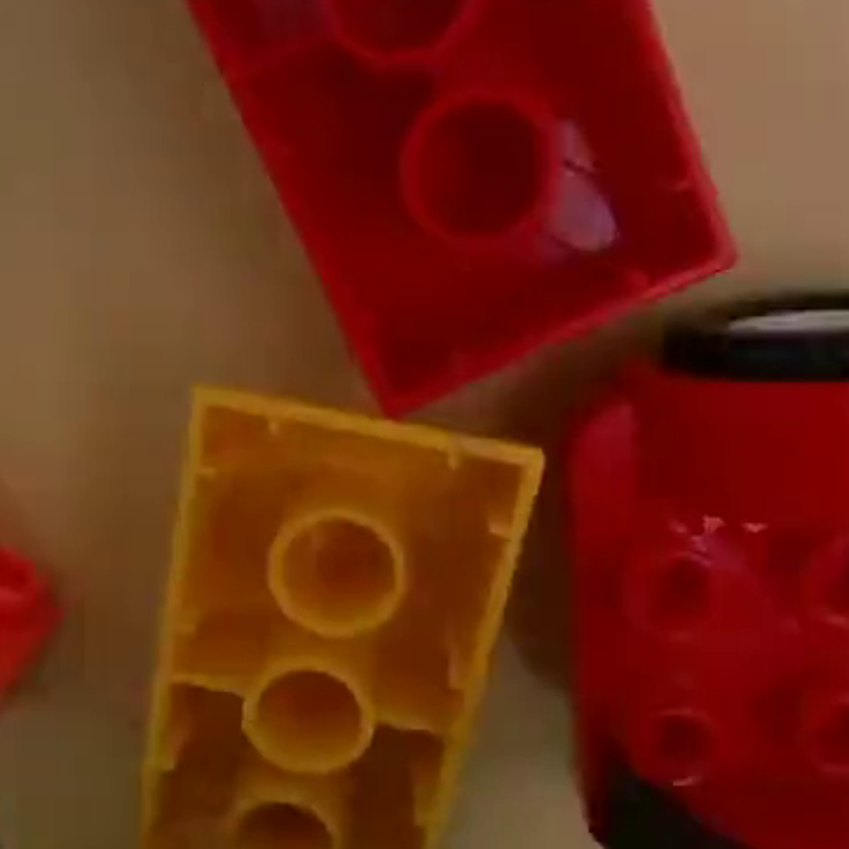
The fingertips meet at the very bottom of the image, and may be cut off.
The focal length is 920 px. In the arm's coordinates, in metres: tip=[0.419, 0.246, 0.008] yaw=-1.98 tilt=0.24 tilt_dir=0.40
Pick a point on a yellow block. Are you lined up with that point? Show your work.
Yellow block: at (338, 578)
Where the gripper would land: (305, 829)
Gap right in the image ≈ 0.002 m
Gap up in the image ≈ 0.027 m
Image right, in the arm's axes = (cos(yaw), sin(yaw)) = (cos(-1.98), sin(-1.98)) = (-0.398, -0.917)
Image up, in the arm's axes = (-sin(yaw), cos(yaw)) = (0.917, -0.398)
Move = gap right × image right + gap up × image up = 0.002 × (-0.398, -0.917) + 0.027 × (0.917, -0.398) = (0.024, -0.013) m
New position = tip + move = (0.419, 0.246) + (0.024, -0.013) = (0.443, 0.233) m
Length of the move = √(0.024² + (-0.013)²) = 0.027 m
Lined up (within 0.02 m)? 0.027 ≥ 0.02, so no
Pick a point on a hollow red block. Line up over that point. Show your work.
Hollow red block: at (479, 155)
Where the gripper would land: (305, 829)
Gap right in the image ≈ 0.014 m
Gap up in the image ≈ 0.066 m
Image right, in the arm's axes = (cos(yaw), sin(yaw)) = (cos(-1.98), sin(-1.98)) = (-0.398, -0.917)
Image up, in the arm's axes = (-sin(yaw), cos(yaw)) = (0.917, -0.398)
Move = gap right × image right + gap up × image up = 0.014 × (-0.398, -0.917) + 0.066 × (0.917, -0.398) = (0.055, -0.039) m
New position = tip + move = (0.419, 0.246) + (0.055, -0.039) = (0.474, 0.207) m
Length of the move = √(0.055² + (-0.039)²) = 0.067 m
Lined up before the move (within 0.02 m)? 0.067 ≥ 0.02, so no
